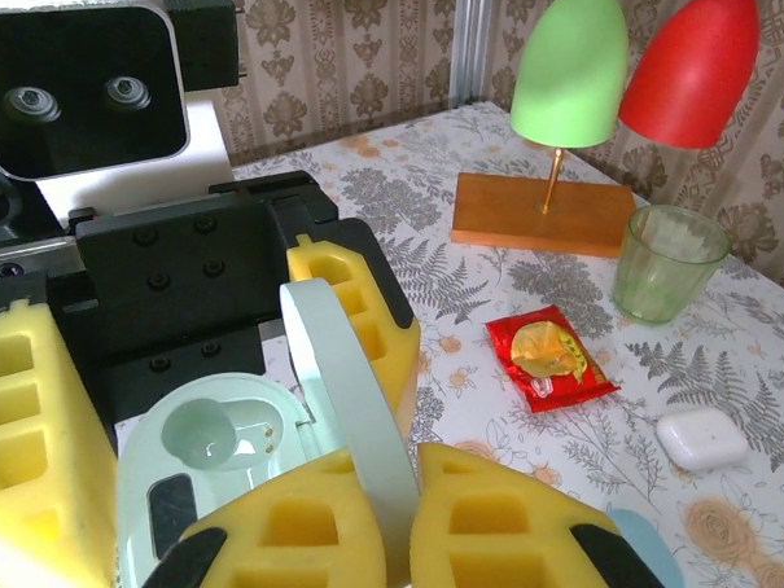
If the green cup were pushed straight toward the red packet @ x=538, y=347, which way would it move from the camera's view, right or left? Left.
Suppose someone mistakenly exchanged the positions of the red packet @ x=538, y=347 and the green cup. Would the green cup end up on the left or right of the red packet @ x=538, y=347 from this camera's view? Left.
